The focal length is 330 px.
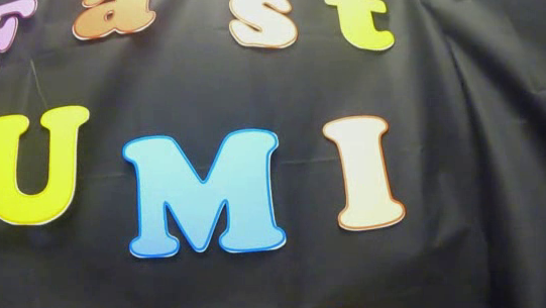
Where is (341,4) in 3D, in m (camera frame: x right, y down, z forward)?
(0.229, -0.537, 0.909)

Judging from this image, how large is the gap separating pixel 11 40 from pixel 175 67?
1.723 ft

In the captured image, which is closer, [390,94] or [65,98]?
[65,98]

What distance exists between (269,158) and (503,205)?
60.4 centimetres

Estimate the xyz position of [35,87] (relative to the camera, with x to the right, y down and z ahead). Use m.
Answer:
(-0.585, -0.212, 0.640)

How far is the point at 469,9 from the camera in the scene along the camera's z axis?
0.779 meters

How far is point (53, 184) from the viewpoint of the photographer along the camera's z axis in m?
0.598

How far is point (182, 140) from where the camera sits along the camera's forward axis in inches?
27.29

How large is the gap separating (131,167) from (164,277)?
283 millimetres

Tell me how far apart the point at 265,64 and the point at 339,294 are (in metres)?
0.650

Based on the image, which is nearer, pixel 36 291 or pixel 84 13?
pixel 36 291

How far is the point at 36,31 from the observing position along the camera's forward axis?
0.673 meters

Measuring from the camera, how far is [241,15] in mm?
813

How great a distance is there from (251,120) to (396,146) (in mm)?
374

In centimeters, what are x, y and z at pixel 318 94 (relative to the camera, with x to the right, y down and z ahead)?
(11.6, -17.0, 79.7)

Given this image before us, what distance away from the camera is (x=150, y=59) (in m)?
0.725

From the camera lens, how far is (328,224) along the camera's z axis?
0.710m

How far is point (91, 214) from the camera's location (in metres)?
0.613

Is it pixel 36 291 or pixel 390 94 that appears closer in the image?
pixel 36 291

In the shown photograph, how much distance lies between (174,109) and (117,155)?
0.570 feet

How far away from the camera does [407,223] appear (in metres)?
0.735
